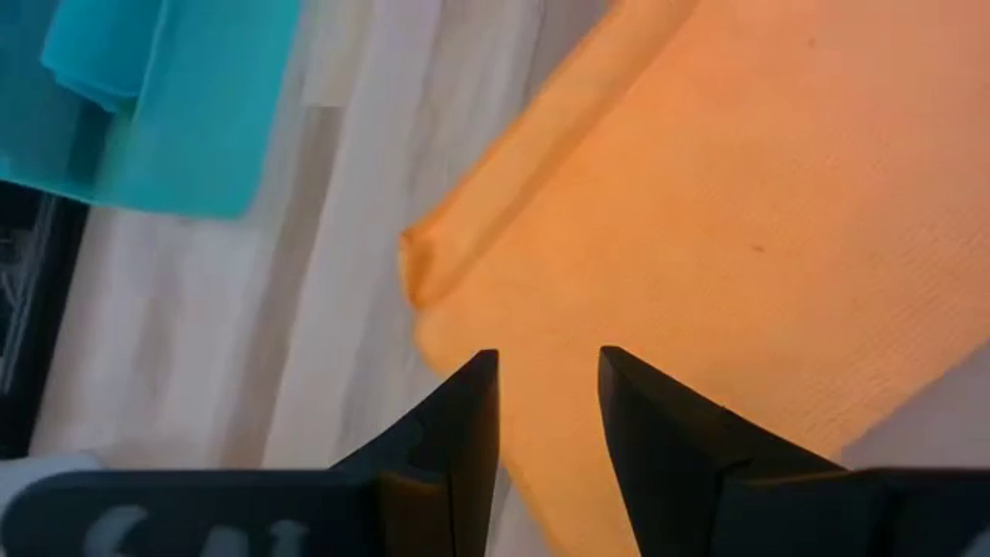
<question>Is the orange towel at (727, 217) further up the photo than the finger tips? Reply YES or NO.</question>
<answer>YES.</answer>
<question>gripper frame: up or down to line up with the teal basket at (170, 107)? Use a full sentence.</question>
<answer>For pointing at the teal basket at (170, 107), the required vertical shift in the tool frame is up.</answer>
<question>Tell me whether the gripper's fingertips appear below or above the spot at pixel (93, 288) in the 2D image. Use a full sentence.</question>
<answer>In the 2D image, the gripper's fingertips are below the spot at pixel (93, 288).</answer>
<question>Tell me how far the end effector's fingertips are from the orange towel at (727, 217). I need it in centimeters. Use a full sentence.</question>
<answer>The Euclidean distance from the gripper fingertips to the orange towel at (727, 217) is 9.8 centimeters.</answer>
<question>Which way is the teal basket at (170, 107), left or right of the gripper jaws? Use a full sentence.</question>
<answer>From the hand's current position, the teal basket at (170, 107) is to the left.</answer>
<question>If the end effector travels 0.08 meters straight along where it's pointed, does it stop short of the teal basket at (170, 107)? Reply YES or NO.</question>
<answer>YES</answer>
